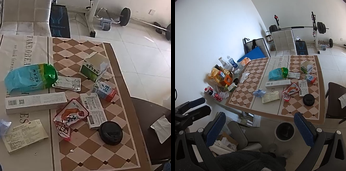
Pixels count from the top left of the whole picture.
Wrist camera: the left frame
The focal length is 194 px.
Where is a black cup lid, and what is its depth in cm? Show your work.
Pixel: (110, 132)
Edge pixels: (105, 121), (117, 144)
Span in pixels = √((117 − 105)² + (144 − 121)²) = 26 px
Physical span ≈ 8.7 cm
Distance from the camera = focal length × physical span ÷ span in pixels = 194 × 8.7 ÷ 26 = 64.9 cm
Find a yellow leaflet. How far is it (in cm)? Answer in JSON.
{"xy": [25, 139], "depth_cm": 55.1}
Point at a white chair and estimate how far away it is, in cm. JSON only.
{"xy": [28, 3], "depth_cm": 132.7}
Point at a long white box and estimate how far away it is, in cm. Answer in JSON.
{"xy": [36, 103], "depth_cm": 62.7}
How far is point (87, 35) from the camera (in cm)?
227.6
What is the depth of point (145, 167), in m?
0.595
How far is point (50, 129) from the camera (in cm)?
60.4
